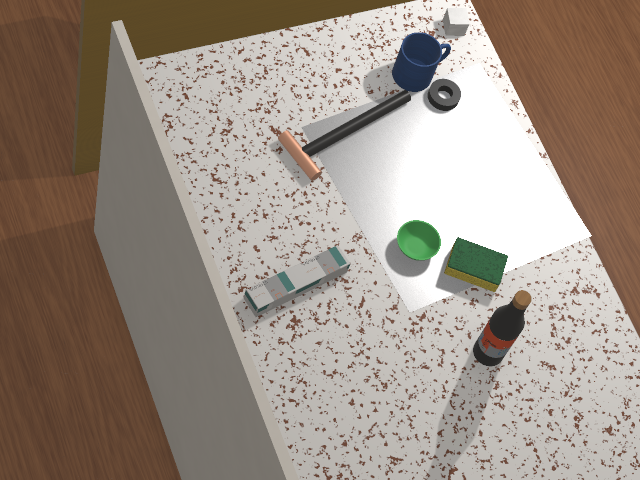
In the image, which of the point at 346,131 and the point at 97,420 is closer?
the point at 346,131

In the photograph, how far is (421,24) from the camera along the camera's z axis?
321.3 centimetres

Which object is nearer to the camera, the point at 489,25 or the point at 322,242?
the point at 322,242

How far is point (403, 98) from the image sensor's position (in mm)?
3085

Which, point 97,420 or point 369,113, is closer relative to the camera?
point 369,113

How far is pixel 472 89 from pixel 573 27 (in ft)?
3.728

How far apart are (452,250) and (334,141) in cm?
32.2

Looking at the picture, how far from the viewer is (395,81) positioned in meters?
3.128

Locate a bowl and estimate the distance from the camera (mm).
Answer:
(418, 240), 2957 mm

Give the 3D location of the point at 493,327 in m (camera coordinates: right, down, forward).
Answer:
(0.312, 0.157, 2.750)

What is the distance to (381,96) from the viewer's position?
10.198 feet

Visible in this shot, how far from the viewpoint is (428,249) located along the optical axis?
2.950 meters

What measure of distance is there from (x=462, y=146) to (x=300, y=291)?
0.493 meters

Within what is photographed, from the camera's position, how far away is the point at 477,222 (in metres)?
3.004

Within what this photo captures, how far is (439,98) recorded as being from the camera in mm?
3107

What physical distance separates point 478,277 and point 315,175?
372 millimetres

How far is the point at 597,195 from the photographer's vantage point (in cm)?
394.1

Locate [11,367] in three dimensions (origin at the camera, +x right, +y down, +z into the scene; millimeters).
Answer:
(-695, 287, 3448)
